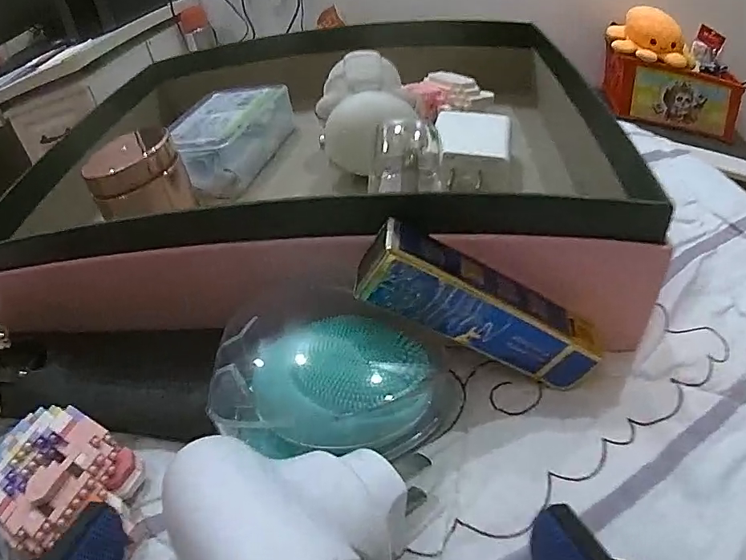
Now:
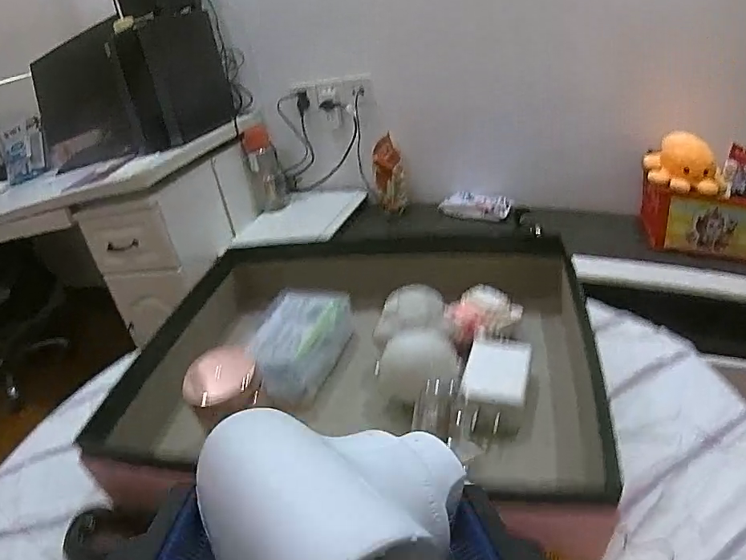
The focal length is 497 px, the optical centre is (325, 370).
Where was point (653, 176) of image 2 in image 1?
[617, 45]
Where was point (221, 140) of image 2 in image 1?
[156, 22]
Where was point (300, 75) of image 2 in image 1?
out of view
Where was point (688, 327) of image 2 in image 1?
hidden
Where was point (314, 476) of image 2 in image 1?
moved
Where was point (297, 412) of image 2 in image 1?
[227, 204]
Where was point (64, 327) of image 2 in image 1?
hidden
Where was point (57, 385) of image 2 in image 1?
hidden
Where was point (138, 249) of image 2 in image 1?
hidden
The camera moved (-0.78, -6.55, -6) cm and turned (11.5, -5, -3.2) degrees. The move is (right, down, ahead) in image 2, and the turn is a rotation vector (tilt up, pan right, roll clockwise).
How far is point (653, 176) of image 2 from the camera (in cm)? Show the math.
In image 1: (617, 45)
Lens distortion: too large to triangulate
Estimated depth ≈ 89.1 cm
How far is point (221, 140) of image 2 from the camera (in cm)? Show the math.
In image 1: (156, 22)
Lens distortion: too large to triangulate
Estimated depth ≈ 125.1 cm
